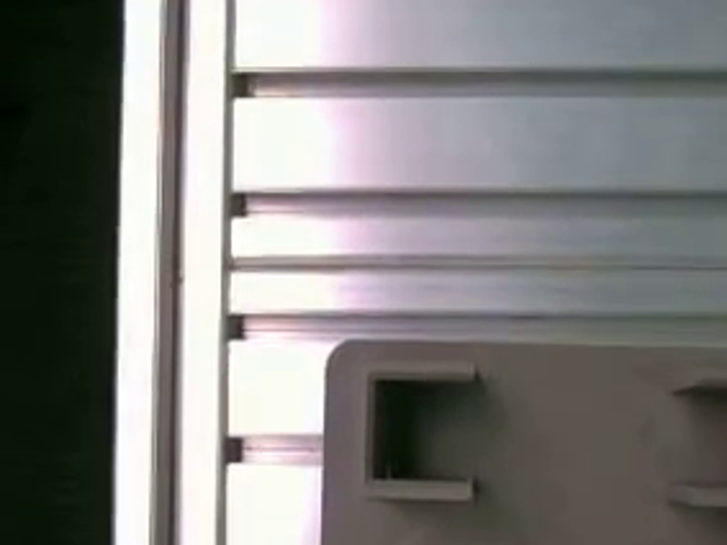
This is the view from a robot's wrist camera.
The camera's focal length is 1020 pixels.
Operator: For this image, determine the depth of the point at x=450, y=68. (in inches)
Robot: 13.5 in
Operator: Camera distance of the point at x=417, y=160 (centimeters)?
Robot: 34.0 cm
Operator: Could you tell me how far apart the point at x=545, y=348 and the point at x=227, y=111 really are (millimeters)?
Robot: 131 mm
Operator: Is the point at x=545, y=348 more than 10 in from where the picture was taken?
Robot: yes
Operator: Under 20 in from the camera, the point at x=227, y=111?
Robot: yes
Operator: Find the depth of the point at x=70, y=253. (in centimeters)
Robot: 125.6 cm
